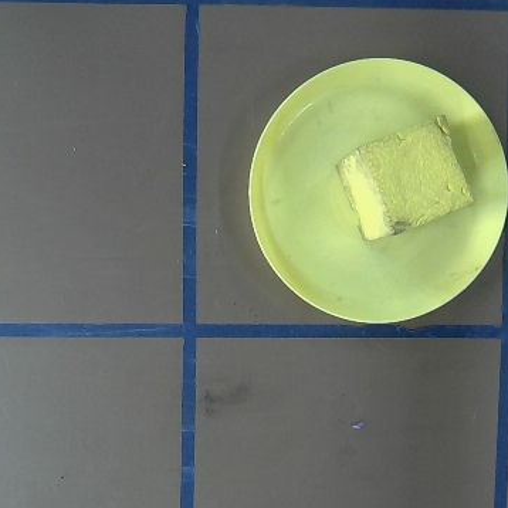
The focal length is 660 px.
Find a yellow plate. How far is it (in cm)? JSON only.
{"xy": [393, 278], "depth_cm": 47.8}
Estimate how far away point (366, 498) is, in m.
0.49
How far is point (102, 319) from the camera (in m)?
0.48
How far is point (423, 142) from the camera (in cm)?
41.4
